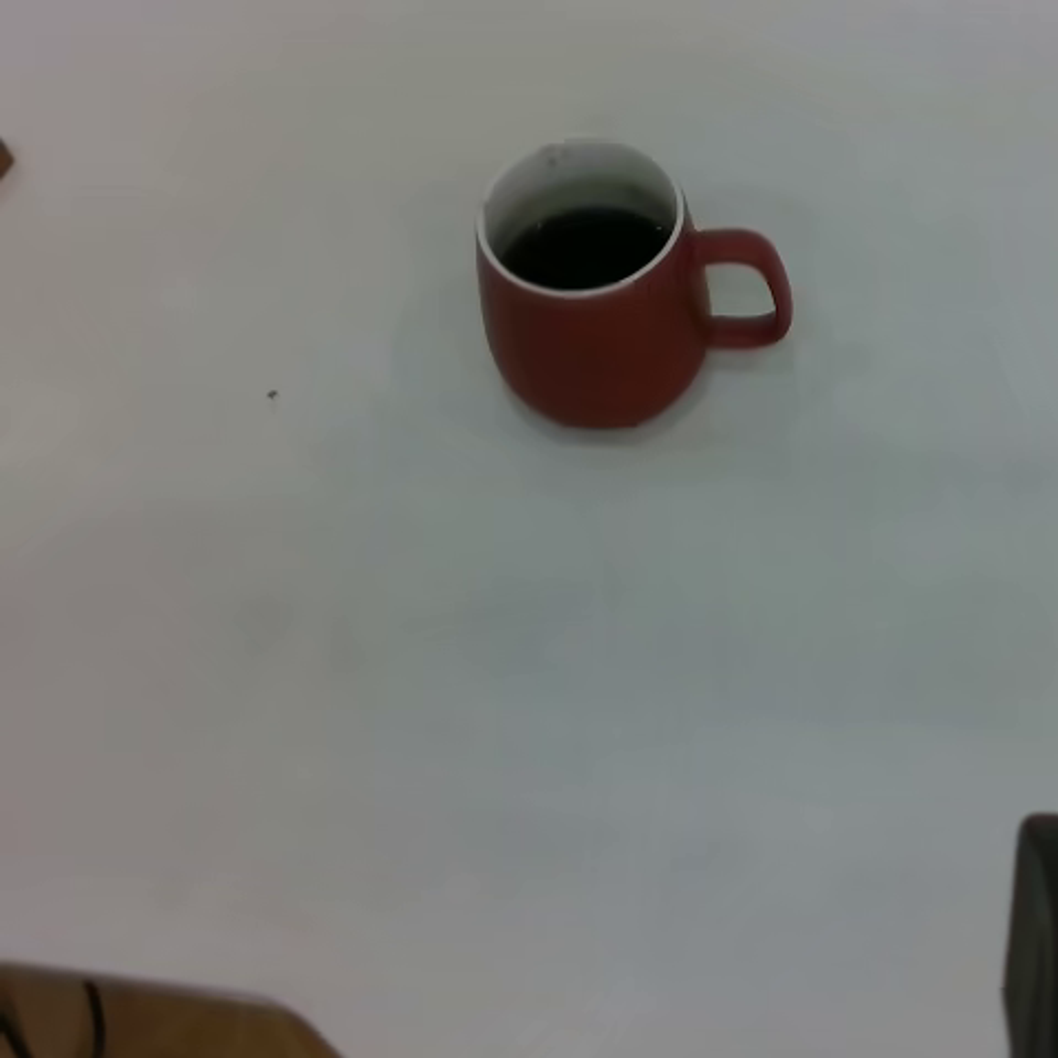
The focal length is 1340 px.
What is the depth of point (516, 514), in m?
0.564
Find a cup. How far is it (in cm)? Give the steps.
Position in the image: (605, 358)
Edge pixels: (538, 148), (685, 389)
Size in the image = sqrt((685 - 538)**2 + (389 - 148)**2) = 282 px
Real size ~ 11.4 cm
Distance = focal length * real size / size in the image = 1340 * 11.4 / 282 = 54.2 cm
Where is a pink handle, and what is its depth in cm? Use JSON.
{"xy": [717, 247], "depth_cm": 53.7}
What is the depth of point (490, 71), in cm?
70.0
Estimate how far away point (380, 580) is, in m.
0.550
